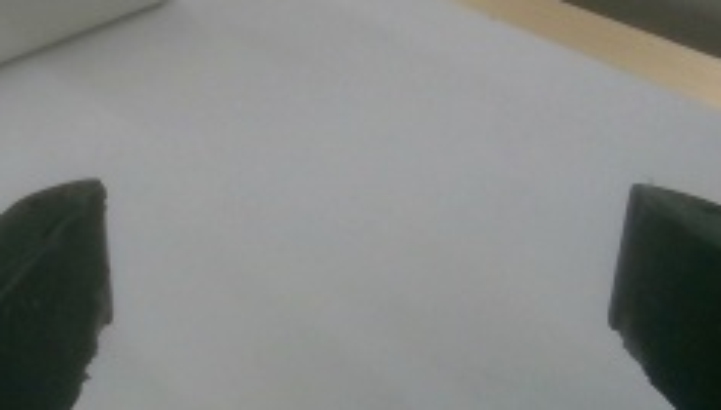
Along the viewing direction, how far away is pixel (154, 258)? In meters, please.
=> 0.261 meters
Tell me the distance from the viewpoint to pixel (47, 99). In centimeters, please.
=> 32.8 centimeters
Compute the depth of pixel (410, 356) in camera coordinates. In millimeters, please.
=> 239 millimeters
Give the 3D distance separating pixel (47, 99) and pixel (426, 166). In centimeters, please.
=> 19.6 centimeters
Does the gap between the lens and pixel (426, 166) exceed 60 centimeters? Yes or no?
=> no
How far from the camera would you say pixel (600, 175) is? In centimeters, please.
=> 31.7 centimeters
